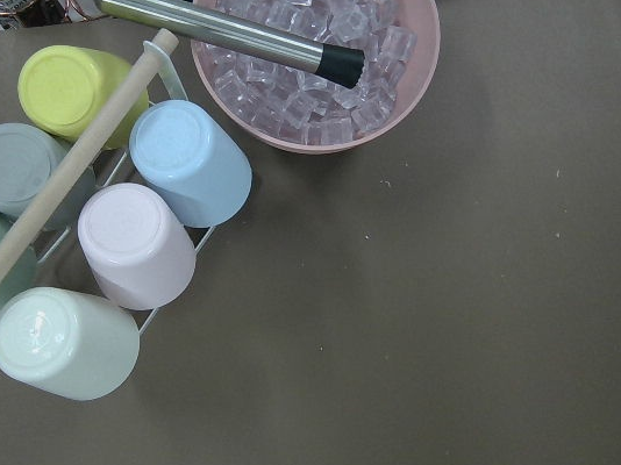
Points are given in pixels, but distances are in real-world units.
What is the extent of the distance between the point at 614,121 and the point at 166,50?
1.445 feet

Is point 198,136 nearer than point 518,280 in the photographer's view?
Yes

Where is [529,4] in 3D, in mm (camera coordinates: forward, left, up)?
(554, -220, 230)

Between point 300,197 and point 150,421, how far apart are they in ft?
0.79

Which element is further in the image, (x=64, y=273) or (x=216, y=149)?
(x=64, y=273)

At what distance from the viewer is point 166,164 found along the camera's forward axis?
13.25 inches

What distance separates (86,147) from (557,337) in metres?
0.43

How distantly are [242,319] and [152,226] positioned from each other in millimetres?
178

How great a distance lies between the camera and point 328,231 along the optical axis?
0.50m

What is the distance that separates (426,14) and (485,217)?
19.2cm

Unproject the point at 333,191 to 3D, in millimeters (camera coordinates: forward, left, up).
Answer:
(509, -21, 39)

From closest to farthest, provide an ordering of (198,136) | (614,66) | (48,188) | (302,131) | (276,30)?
(48,188)
(198,136)
(276,30)
(302,131)
(614,66)

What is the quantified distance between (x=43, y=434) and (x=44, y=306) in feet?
0.66

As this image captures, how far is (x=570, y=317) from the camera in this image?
0.51 m

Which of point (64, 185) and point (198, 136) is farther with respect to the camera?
point (198, 136)

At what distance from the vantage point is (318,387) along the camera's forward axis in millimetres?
482

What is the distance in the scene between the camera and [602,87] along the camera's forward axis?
0.55 m

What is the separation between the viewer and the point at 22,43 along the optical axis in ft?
1.65

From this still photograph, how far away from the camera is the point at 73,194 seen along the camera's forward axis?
1.225 feet

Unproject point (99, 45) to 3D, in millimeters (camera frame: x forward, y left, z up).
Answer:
(512, 202, 179)

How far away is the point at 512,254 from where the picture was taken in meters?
0.52

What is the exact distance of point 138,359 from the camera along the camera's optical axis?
47.2cm

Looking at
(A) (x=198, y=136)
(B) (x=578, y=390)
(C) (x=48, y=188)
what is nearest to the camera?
(C) (x=48, y=188)
